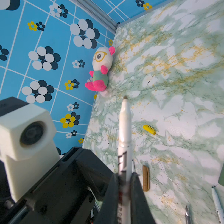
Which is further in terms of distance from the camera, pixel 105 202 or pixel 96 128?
pixel 96 128

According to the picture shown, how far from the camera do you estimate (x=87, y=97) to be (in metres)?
0.716

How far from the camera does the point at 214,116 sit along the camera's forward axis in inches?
9.15

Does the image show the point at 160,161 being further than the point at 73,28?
No

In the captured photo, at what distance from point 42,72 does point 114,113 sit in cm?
37.1

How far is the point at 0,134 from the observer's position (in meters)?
0.092

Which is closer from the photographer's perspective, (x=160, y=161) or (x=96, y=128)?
(x=160, y=161)

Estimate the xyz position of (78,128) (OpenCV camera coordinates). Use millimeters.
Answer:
(-184, 87, 731)

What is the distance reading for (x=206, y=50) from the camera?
267mm

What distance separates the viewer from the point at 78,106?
0.700m

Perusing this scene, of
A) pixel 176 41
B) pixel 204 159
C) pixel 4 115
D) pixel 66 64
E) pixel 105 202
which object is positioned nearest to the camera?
pixel 105 202

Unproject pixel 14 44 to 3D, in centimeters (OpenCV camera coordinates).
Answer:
(-37.5, -24.5, 51.2)

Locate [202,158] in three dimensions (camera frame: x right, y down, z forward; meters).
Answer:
(0.181, 0.087, 0.237)

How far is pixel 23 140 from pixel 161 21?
1.576 ft

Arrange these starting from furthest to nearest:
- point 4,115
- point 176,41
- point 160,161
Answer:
point 176,41 → point 160,161 → point 4,115

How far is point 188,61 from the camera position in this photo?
29.5cm

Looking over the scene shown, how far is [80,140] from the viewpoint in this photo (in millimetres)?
757

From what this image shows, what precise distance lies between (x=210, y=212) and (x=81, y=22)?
0.772 metres

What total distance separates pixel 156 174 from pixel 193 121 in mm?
152

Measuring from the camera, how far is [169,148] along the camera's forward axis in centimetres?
29.5

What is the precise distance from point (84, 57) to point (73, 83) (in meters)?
0.138

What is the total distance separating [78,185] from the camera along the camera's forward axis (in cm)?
15.3

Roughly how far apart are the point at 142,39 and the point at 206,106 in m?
0.330
